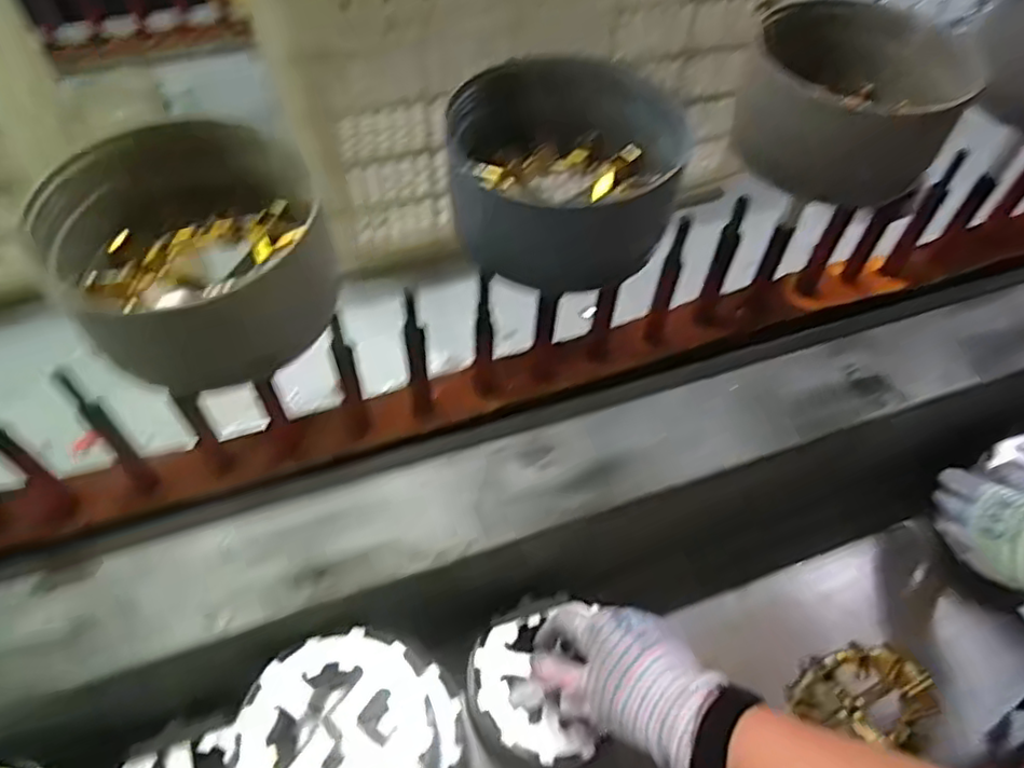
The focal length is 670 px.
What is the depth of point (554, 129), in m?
0.365
